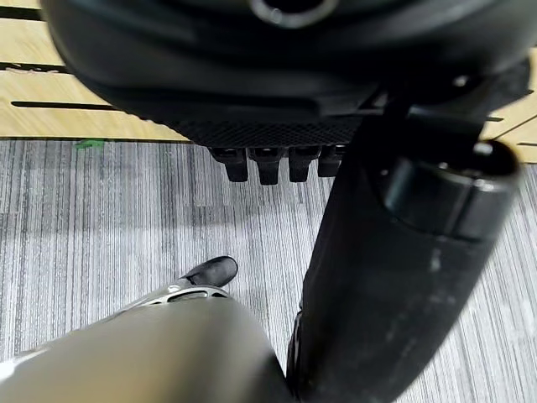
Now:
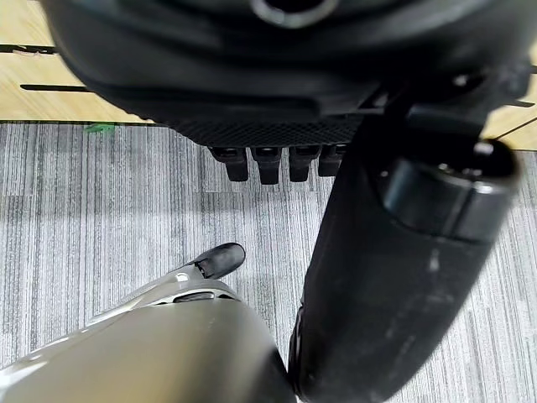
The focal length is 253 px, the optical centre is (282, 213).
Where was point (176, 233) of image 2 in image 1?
[167, 248]
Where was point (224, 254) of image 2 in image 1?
[216, 268]
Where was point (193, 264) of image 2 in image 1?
[185, 278]
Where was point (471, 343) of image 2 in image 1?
[460, 349]
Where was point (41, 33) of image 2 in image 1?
[37, 51]
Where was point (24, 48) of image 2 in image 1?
[18, 66]
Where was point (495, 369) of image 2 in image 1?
[484, 374]
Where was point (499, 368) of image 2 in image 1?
[488, 372]
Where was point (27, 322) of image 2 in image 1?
[10, 345]
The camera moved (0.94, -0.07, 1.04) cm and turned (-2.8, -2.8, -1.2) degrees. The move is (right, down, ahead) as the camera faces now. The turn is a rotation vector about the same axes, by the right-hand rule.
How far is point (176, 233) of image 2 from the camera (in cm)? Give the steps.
In image 1: (167, 248)
Lens distortion: small
Corrected for the turn = (167, 248) rotated by (2.8, 2.8, 1.2) degrees = (182, 233)
Parallax in x = 182 - 176 = 6 px, too small to triangulate
Depth by eye ~ 59.3 cm
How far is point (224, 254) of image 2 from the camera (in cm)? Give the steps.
In image 1: (216, 268)
Lens distortion: small
Corrected for the turn = (216, 268) rotated by (2.8, 2.8, 1.2) degrees = (229, 253)
Parallax in x = 229 - 224 = 5 px, too small to triangulate
Depth by eye ~ 58.7 cm
